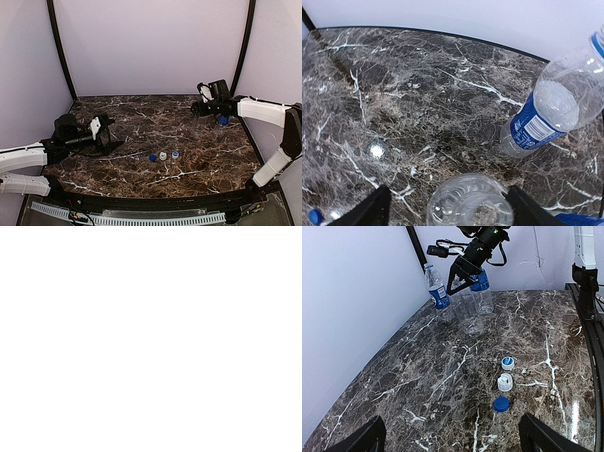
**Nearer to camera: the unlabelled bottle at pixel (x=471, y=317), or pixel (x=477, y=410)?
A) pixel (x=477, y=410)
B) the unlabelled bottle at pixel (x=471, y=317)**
A) pixel (x=477, y=410)

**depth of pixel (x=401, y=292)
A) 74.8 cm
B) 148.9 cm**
A) 74.8 cm

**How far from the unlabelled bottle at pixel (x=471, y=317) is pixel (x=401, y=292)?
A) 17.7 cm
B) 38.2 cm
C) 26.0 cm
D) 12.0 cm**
B) 38.2 cm

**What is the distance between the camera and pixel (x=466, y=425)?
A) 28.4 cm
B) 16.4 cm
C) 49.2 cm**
A) 28.4 cm

